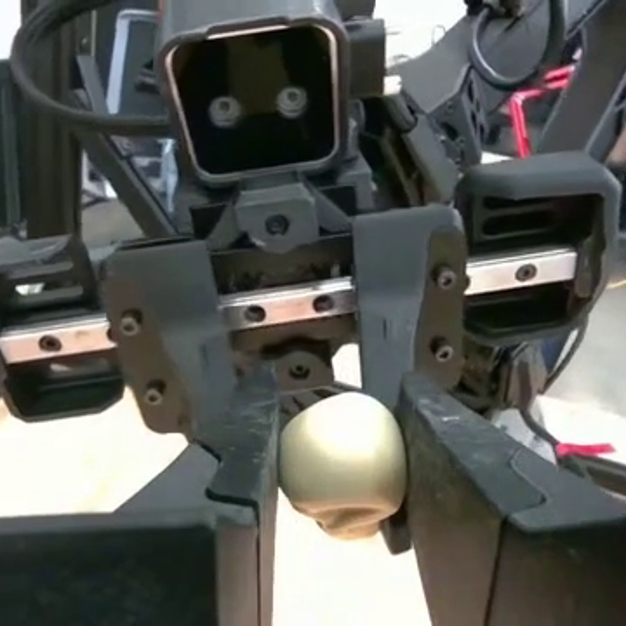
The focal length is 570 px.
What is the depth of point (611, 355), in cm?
262.6
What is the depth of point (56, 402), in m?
0.182
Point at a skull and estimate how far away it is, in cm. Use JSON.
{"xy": [343, 454], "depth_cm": 8.8}
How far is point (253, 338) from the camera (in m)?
0.167
